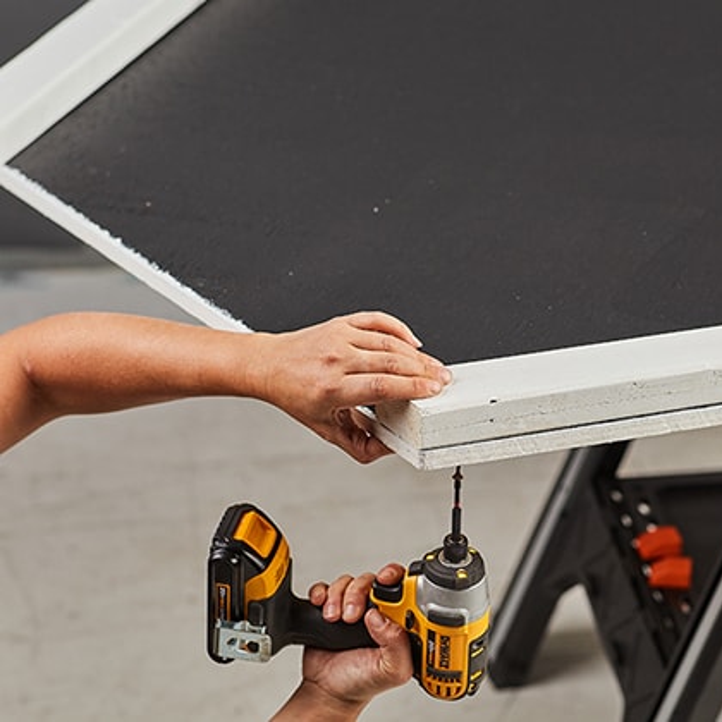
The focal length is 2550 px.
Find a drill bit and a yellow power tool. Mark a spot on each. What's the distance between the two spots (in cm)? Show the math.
Drill bit: pixel (456, 525), depth ~ 190.4 cm
Yellow power tool: pixel (296, 621), depth ~ 194.4 cm
Gap in the image plane ~ 14.5 cm
Depth gap = 194.4 - 190.4 = 4.0 cm
Straight-line distance = sqrt(gap in the image plane**2 + depth gap**2) = sqrt(14.5**2 + 4.0**2) = 15.0 cm
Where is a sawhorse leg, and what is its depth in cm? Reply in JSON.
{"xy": [547, 564], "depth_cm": 275.5}
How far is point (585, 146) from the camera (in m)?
2.05
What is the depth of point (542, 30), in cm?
219.8
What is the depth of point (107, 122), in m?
2.11
